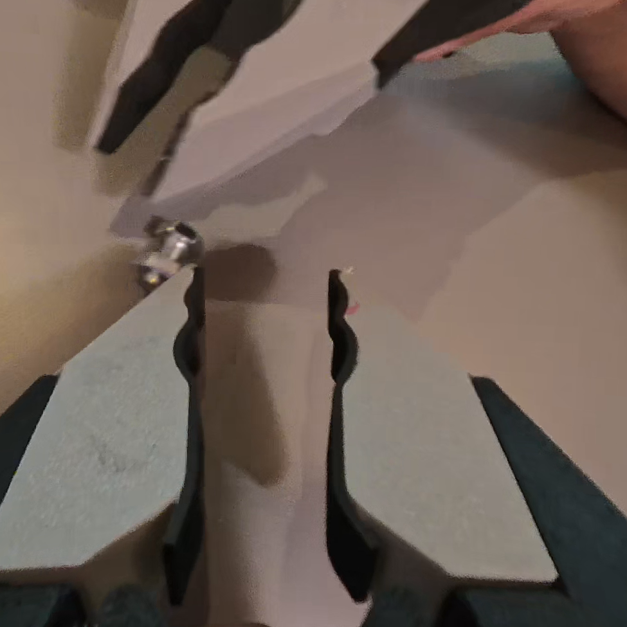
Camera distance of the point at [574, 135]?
roughly 0.278 m

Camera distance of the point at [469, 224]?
roughly 0.227 m

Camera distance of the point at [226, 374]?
roughly 0.161 m

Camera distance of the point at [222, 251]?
roughly 0.174 m

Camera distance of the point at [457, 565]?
roughly 0.065 m

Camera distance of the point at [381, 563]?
roughly 0.070 m

